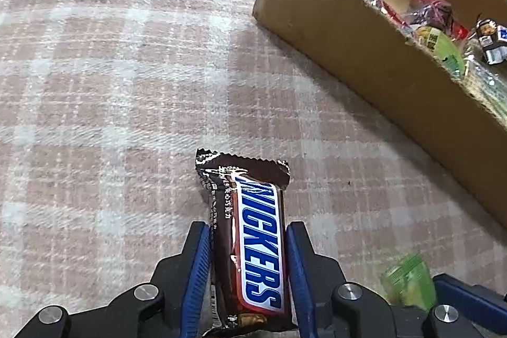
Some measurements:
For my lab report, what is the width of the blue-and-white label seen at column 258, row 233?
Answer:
1.6 cm.
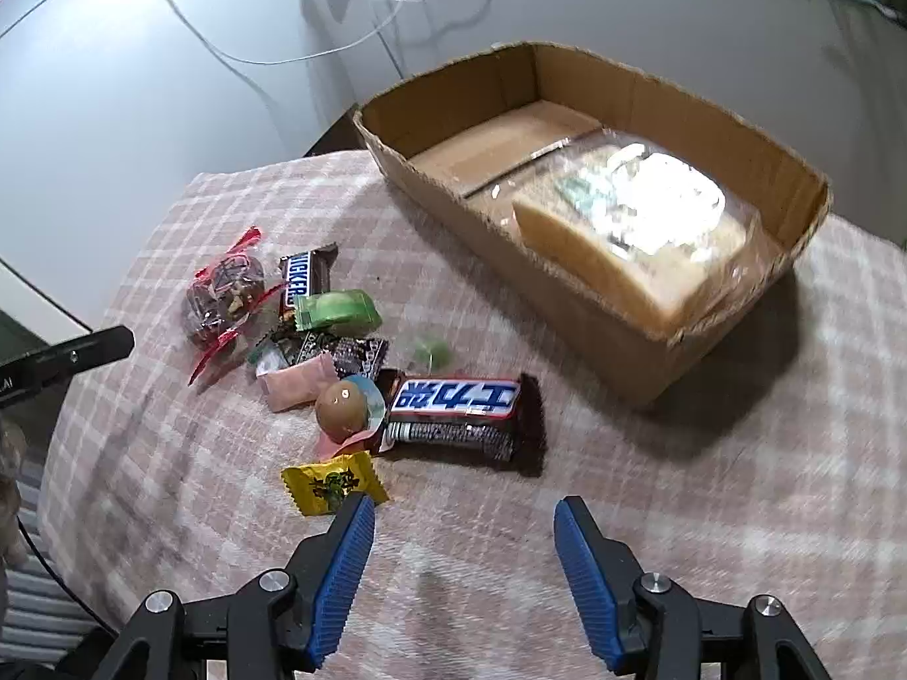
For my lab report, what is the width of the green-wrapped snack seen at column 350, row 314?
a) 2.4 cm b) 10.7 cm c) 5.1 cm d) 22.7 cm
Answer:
a
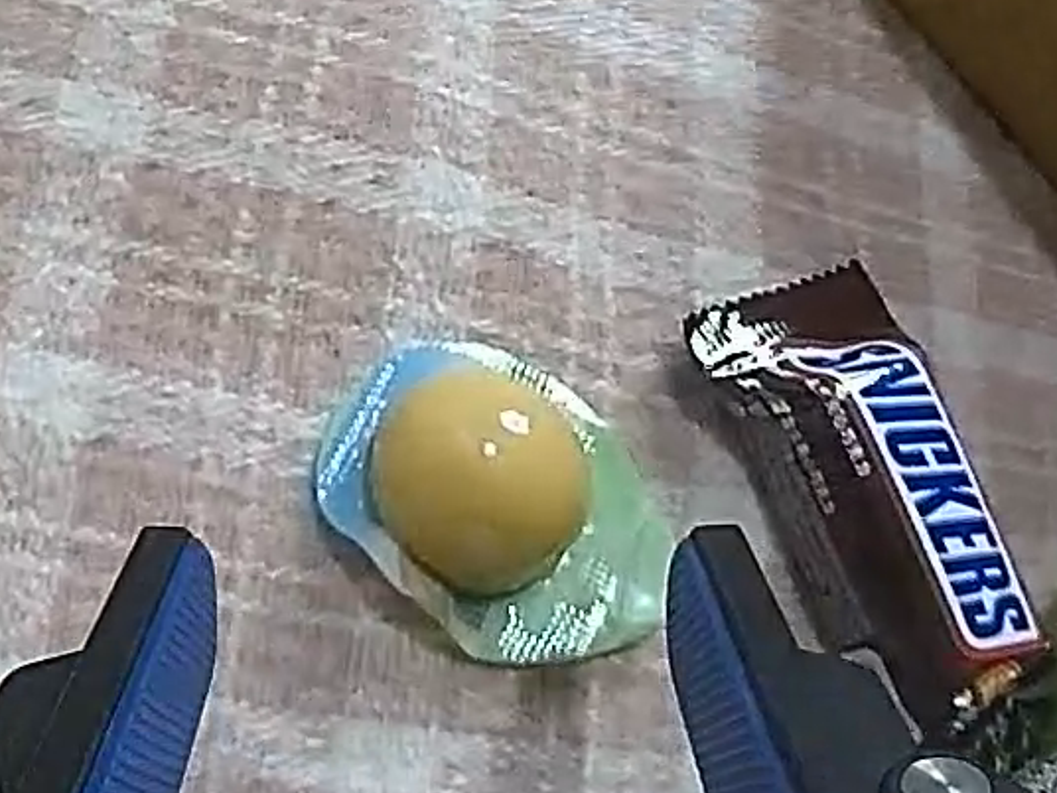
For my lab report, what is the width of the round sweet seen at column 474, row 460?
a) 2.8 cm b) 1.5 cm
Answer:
a
